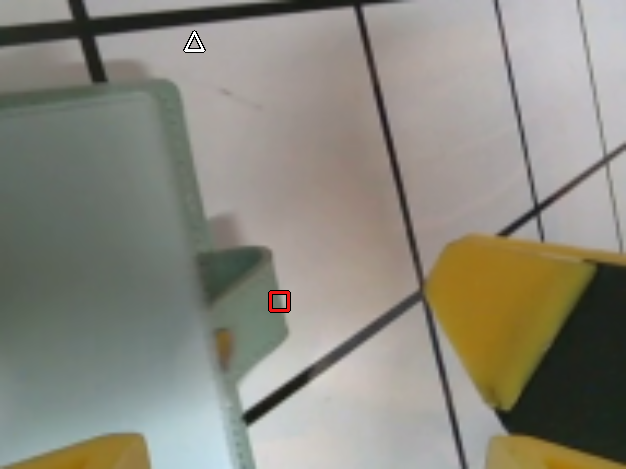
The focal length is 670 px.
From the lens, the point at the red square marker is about 174 millimetres away.
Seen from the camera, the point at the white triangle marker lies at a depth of 164 millimetres.
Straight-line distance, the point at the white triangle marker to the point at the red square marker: 69 millimetres.
